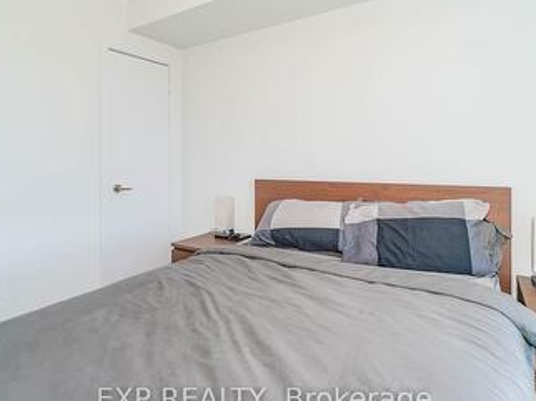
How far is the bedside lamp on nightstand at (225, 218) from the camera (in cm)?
285.4
